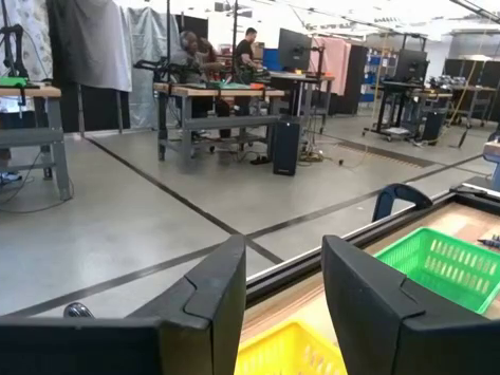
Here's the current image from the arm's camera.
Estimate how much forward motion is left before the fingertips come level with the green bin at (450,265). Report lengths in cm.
The green bin at (450,265): 28.3 cm.
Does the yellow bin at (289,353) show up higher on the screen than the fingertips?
No.
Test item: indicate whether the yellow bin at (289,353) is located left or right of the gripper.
Right!
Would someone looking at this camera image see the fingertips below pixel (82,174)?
Yes.
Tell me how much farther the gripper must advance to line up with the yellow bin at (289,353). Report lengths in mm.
The yellow bin at (289,353) is 108 mm ahead.
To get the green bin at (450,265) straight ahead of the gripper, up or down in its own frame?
To aim directly at the green bin at (450,265), the end effector must shift, in its own frame, down.
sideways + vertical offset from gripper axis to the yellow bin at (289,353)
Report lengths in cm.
Move the gripper 1.4 cm to the right and 15.0 cm down.
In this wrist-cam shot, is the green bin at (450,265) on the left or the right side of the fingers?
Right, no doubt.
